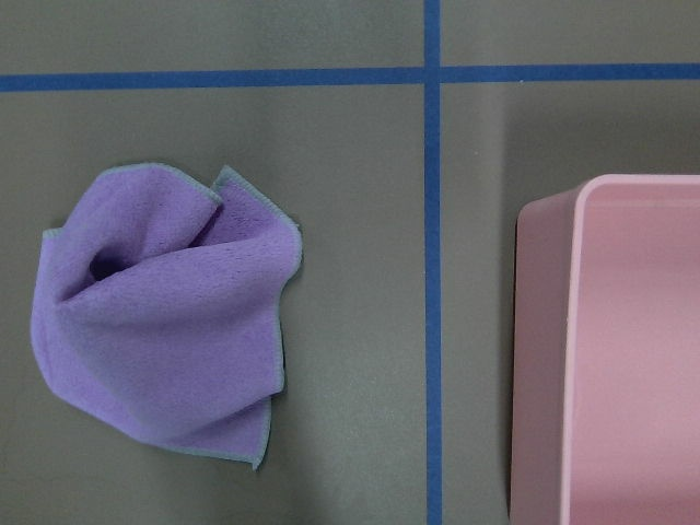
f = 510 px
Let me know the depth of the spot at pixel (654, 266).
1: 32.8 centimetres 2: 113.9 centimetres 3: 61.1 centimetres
1
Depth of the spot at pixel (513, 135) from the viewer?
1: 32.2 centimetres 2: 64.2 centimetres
1
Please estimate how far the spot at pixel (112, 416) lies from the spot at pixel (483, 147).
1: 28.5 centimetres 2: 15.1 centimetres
1
